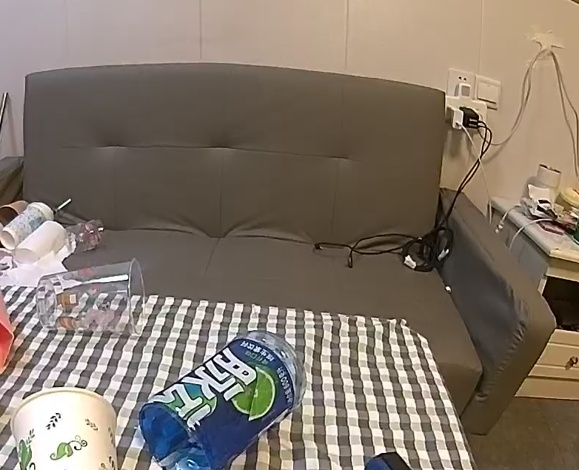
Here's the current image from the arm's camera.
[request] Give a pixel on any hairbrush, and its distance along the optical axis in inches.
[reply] not found
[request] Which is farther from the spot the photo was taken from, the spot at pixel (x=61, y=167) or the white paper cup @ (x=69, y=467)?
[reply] the spot at pixel (x=61, y=167)
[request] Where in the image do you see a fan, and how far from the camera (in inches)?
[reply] not in the image
